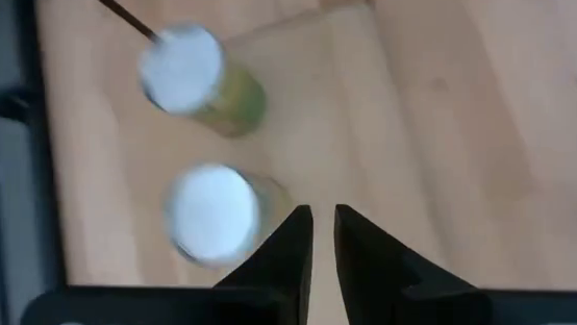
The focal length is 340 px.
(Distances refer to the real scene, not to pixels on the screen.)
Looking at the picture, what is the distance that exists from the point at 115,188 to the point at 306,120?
0.259m

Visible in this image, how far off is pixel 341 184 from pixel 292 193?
0.157ft

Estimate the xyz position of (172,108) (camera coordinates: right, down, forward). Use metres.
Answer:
(-0.082, -0.038, 0.239)

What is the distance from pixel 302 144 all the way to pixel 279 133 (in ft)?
0.082

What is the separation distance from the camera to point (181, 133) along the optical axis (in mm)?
403

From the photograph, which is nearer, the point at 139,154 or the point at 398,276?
the point at 398,276

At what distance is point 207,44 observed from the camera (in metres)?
0.240

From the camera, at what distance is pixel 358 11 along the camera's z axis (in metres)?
0.322

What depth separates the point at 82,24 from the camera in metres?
0.461

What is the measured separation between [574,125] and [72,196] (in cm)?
56.5

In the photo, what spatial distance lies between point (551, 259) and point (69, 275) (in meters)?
0.525

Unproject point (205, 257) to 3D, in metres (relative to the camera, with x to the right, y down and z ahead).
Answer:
(-0.053, 0.061, 0.217)

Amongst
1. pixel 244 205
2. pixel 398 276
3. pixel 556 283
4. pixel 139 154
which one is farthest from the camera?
pixel 139 154

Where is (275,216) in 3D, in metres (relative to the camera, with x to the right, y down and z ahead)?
(-0.011, 0.043, 0.274)

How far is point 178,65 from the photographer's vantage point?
242 millimetres

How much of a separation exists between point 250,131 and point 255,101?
0.033 meters

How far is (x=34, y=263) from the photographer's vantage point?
1.354 feet

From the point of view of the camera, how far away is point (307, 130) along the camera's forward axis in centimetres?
32.3

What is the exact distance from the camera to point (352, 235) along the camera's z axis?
8.2 centimetres

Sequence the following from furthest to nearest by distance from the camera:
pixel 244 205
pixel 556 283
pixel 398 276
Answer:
pixel 556 283, pixel 244 205, pixel 398 276

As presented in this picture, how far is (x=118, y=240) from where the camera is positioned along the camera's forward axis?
0.406 metres

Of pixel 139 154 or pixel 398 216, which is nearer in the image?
pixel 398 216

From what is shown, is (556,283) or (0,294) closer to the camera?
(556,283)
